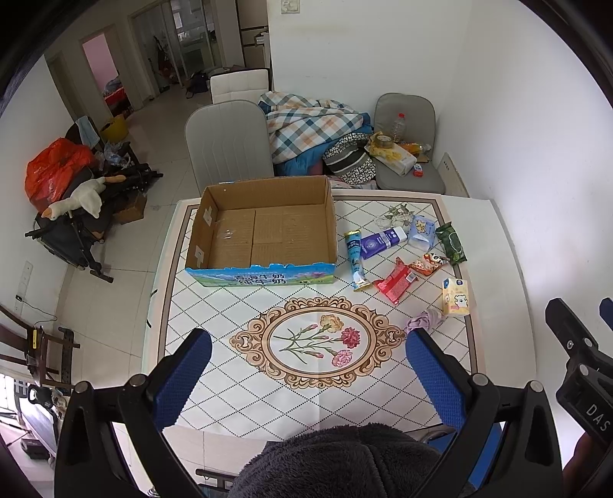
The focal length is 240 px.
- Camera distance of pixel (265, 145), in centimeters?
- 93.2 cm.
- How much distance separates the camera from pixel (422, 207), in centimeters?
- 67.1 cm.
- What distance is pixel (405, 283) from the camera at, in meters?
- 0.533 m.
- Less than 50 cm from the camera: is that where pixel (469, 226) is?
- Nope.
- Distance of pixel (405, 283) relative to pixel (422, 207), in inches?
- 11.5 in.
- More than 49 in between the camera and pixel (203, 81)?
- Yep.
